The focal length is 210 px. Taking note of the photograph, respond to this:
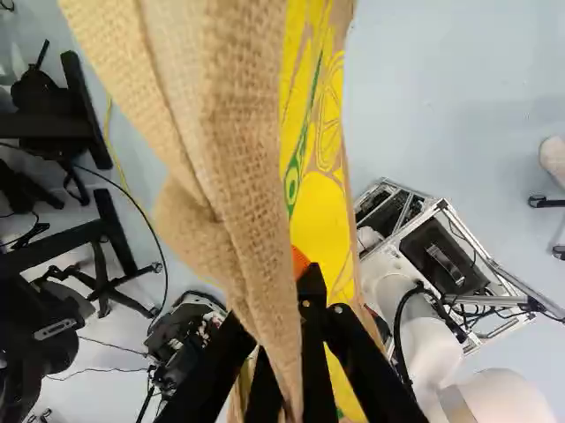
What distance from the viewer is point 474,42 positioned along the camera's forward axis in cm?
78.0

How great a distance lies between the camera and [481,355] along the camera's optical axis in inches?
48.62

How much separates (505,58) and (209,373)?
1.338 m

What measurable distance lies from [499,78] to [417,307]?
1.006m

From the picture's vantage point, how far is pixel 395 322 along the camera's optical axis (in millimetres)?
489

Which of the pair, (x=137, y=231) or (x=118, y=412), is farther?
(x=118, y=412)

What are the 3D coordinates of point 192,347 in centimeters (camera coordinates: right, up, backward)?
(-55.6, -71.6, -116.9)

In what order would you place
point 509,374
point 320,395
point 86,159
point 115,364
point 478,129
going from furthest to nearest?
point 115,364
point 86,159
point 478,129
point 509,374
point 320,395

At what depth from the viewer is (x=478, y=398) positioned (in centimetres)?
29.7

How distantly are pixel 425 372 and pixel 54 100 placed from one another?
5.681ft

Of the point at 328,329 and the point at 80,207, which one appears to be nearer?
the point at 328,329

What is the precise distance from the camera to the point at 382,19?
78.2 cm

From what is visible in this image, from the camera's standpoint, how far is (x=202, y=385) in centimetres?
8.6

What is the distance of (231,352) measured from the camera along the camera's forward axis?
103 millimetres

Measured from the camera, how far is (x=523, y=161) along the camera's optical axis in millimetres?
909

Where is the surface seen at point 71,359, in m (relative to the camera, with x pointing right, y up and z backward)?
(-0.945, -0.598, -0.861)

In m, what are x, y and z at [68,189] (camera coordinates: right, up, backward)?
(-1.296, 0.176, -1.189)

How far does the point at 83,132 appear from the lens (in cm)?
100.9

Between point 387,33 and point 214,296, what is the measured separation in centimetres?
160.8

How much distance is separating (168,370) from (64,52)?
1.722m

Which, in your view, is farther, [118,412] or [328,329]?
[118,412]

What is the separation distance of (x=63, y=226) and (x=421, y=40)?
2.111 m

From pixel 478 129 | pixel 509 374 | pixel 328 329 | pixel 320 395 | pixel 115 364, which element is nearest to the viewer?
pixel 320 395
